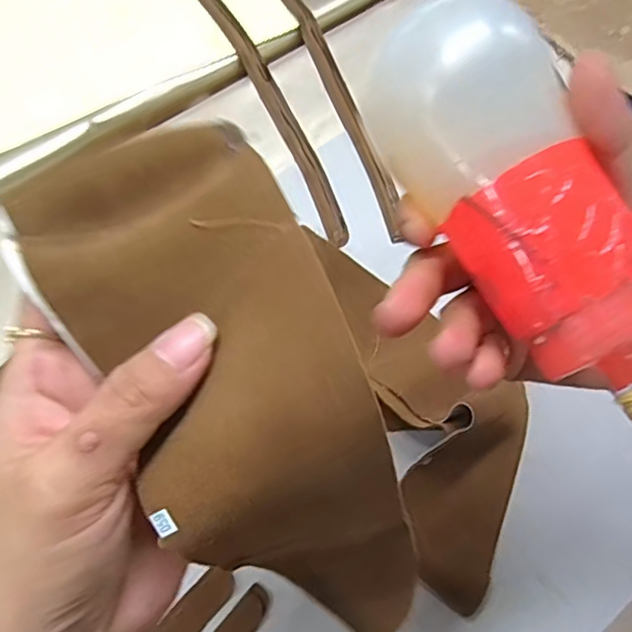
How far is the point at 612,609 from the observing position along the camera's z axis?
15.01 inches

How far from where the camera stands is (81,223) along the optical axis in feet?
0.65

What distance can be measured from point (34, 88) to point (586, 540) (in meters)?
0.57

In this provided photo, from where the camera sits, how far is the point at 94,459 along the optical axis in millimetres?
160

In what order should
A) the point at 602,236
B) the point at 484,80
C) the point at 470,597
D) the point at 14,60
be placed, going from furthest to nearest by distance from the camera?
the point at 14,60, the point at 470,597, the point at 484,80, the point at 602,236

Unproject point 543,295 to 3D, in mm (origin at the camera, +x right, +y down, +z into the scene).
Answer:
(70, -6, 183)

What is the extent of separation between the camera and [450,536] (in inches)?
14.98

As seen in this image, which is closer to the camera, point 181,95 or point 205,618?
point 205,618

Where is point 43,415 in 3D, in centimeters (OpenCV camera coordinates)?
(-8.1, 3.0, 18.1)

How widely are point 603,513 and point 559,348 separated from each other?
0.893 ft

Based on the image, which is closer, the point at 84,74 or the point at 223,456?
the point at 223,456

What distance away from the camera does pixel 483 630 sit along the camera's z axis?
37.4 cm

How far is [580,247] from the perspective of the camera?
176 millimetres

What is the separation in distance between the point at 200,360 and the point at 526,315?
0.335 feet

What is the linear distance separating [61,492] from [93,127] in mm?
432

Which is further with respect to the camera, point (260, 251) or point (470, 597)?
point (470, 597)

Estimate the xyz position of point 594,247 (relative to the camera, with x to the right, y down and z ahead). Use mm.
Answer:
(82, -20, 176)

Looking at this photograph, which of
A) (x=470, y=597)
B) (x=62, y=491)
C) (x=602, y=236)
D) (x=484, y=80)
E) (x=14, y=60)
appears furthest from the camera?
(x=14, y=60)

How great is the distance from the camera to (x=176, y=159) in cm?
21.2

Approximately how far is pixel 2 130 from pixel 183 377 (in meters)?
0.44

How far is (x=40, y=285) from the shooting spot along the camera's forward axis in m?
0.19

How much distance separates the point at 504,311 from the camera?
0.20 meters

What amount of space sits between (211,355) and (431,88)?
11.4 cm
